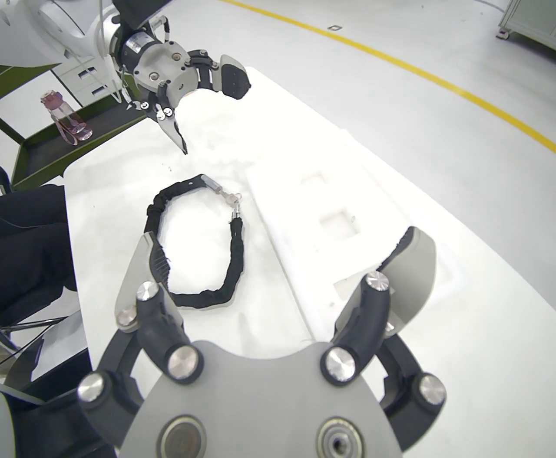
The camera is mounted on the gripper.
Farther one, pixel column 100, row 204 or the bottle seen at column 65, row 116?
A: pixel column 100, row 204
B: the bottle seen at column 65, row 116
B
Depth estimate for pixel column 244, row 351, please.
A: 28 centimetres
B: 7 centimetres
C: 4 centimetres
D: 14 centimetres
A
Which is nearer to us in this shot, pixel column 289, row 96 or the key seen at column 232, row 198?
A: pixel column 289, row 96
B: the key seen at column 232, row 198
B
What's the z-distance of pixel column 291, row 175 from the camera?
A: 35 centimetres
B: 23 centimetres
A
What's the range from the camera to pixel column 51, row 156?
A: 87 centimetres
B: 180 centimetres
A
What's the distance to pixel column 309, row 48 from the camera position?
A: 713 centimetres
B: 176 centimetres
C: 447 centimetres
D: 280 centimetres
B
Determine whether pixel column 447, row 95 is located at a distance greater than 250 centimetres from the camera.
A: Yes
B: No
B
